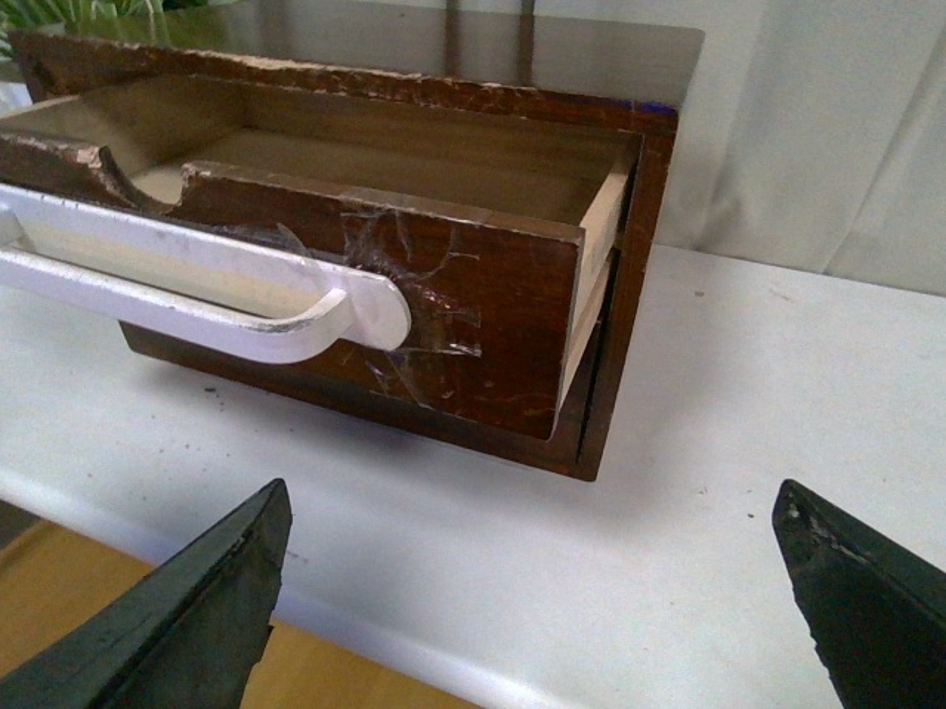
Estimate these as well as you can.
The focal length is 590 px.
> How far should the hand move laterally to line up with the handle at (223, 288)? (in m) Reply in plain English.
For the handle at (223, 288): 0.101 meters to the left.
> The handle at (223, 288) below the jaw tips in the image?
No.
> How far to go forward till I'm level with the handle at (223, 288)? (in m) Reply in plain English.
0.126 meters more.
